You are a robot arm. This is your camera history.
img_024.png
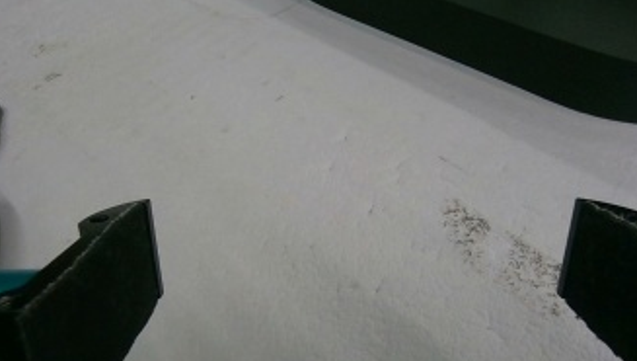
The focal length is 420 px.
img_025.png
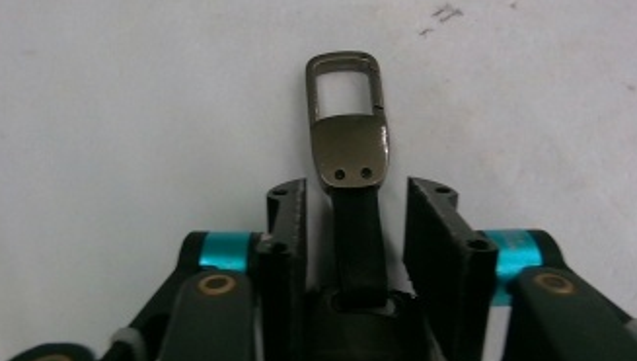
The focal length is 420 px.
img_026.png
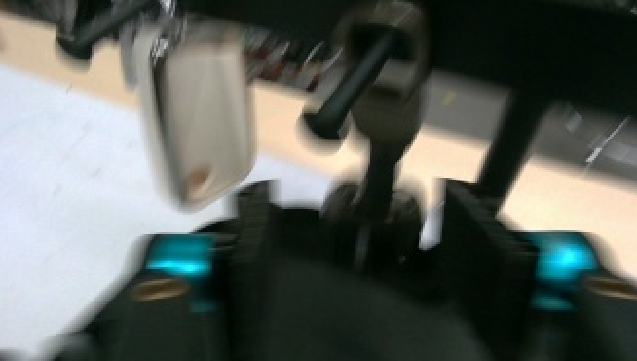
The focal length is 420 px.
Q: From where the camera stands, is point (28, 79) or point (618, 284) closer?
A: Point (618, 284).
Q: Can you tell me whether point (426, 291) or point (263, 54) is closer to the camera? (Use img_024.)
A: Point (426, 291).
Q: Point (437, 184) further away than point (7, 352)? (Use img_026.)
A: Yes.
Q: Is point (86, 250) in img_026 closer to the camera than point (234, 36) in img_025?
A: No.
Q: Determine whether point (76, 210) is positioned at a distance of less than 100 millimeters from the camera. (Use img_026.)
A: No.
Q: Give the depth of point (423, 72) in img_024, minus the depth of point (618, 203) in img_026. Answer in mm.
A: -67 millimeters.
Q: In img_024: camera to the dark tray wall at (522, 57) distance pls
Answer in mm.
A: About 206 millimeters.
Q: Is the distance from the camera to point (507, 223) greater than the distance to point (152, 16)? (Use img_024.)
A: No.
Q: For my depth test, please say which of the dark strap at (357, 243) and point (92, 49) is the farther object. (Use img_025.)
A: Point (92, 49).
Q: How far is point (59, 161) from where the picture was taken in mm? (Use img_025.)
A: About 120 millimeters.
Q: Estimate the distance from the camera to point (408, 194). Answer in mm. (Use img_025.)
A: About 92 millimeters.
